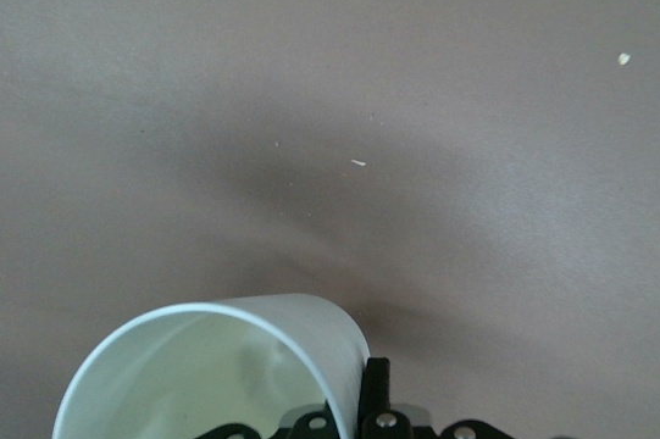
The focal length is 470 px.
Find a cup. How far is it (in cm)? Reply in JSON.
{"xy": [186, 370], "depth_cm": 16.1}
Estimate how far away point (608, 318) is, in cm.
21.2
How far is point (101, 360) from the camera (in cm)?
12.2
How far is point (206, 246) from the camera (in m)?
0.22
